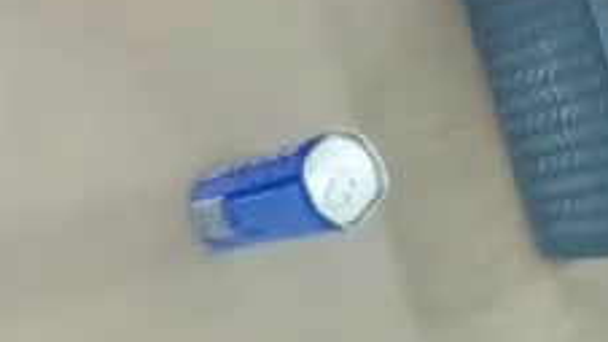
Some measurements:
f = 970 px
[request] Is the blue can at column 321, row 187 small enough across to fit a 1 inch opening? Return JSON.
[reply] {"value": false}
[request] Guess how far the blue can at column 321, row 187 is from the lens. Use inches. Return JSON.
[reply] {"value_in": 19.6}
